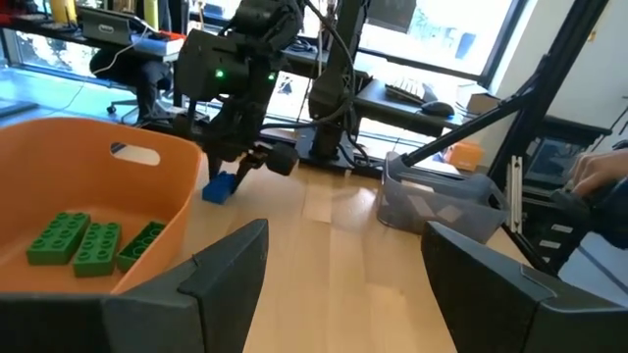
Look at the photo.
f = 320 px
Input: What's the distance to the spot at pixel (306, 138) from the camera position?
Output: ~69.3 centimetres
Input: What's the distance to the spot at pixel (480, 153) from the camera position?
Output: ~289.0 centimetres
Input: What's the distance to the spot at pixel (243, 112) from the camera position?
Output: ~40.9 centimetres
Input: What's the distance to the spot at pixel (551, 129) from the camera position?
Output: ~294.3 centimetres
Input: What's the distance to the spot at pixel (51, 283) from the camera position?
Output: ~29.1 centimetres
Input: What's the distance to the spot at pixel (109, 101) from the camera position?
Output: ~279.0 centimetres
